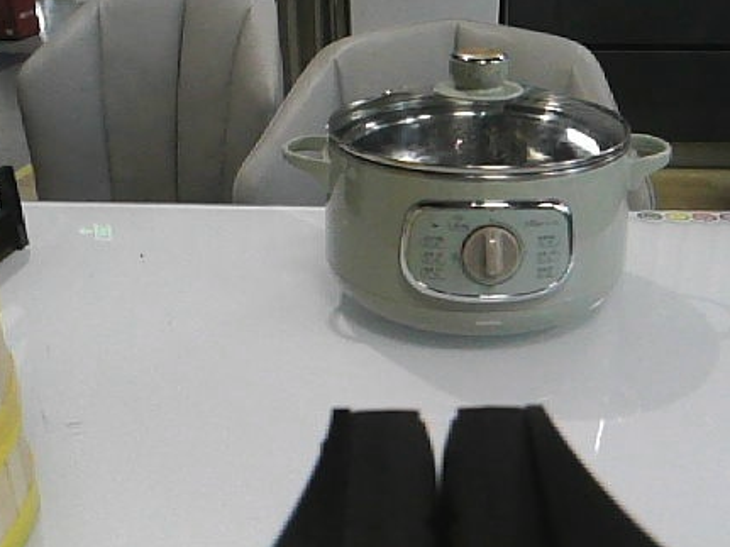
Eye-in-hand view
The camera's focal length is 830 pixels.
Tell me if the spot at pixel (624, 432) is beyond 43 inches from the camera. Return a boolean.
False
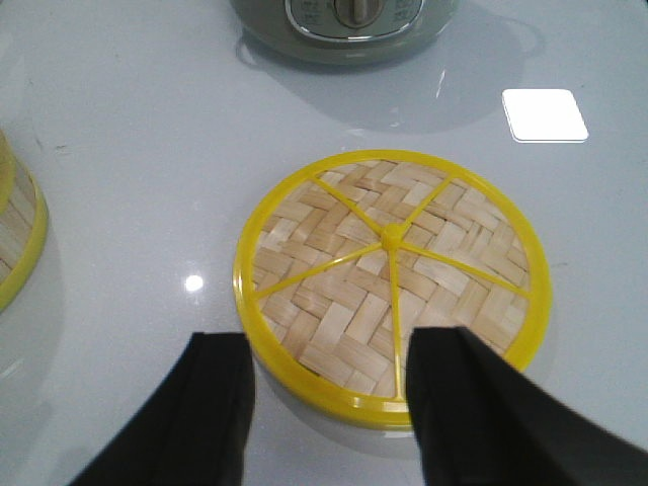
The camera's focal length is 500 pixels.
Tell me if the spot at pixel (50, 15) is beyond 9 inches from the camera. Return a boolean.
True
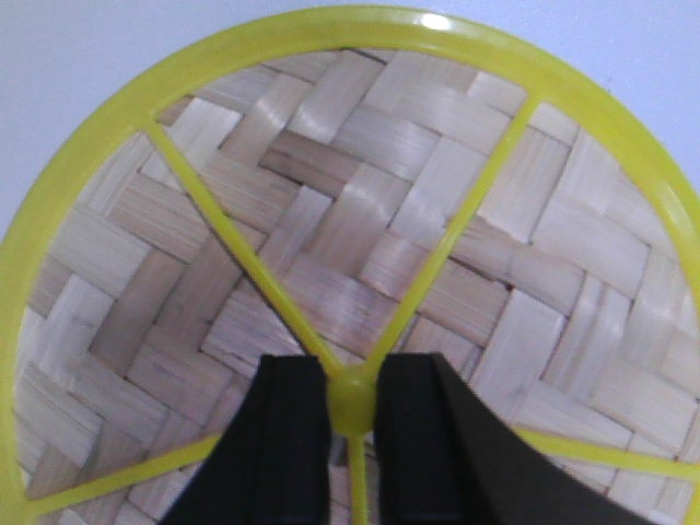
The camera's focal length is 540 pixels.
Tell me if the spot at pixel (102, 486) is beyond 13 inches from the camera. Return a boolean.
False
